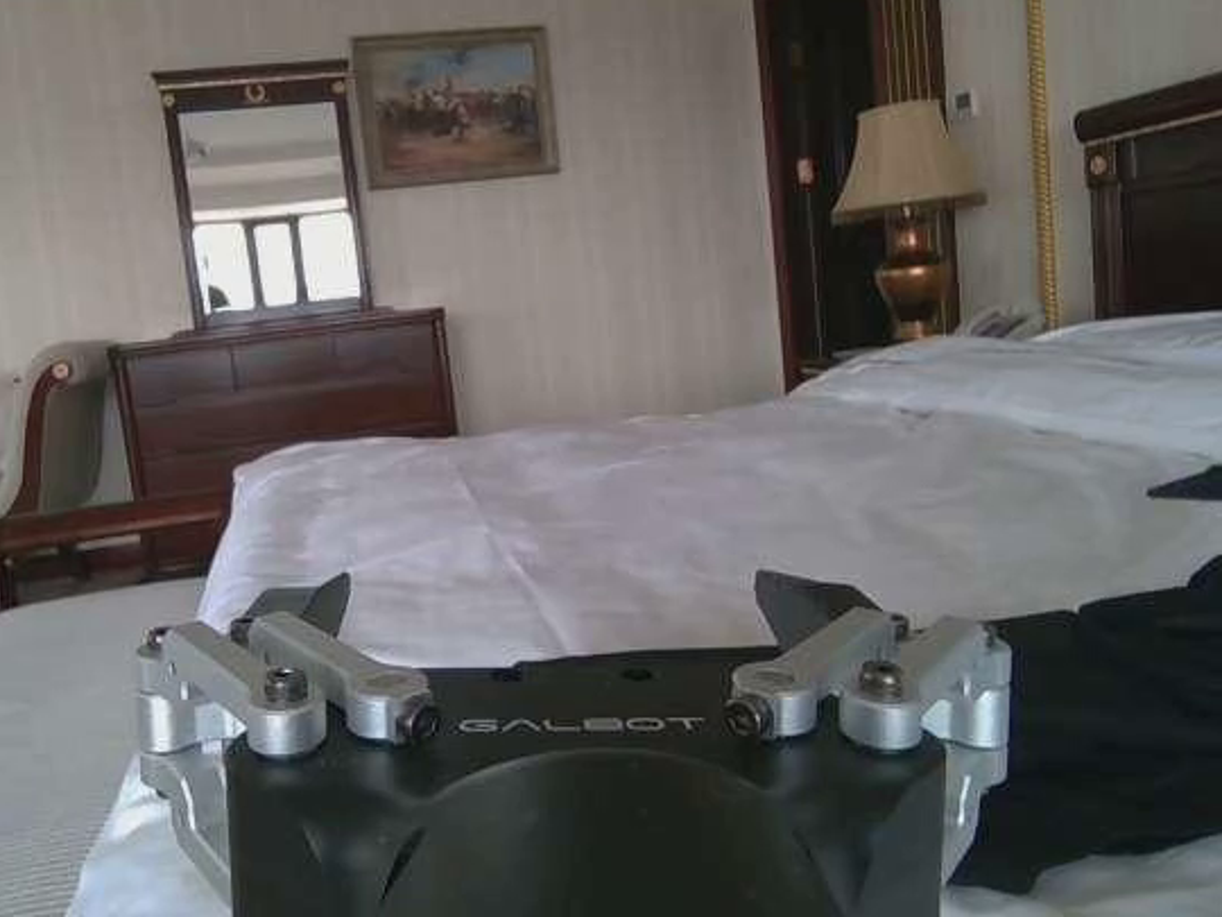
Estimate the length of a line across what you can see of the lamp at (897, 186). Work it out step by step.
Actual size ≈ 58.8 cm
Opposite edges: (861, 113), (948, 287)
Size in the image = √((948 − 861)² + (287 − 113)²) = 195 px
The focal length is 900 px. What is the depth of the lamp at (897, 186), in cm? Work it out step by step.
Distance from the camera = focal length × actual size / size in the image = 900 × 58.8 / 195 = 271.4 cm
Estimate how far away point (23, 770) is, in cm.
93.8
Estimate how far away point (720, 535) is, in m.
0.901
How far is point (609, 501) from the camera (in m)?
1.085
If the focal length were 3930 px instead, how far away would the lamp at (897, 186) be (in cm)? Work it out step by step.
Distance from the camera = focal length × actual size / size in the image = 3930 × 58.8 / 195 = 1185.0 cm
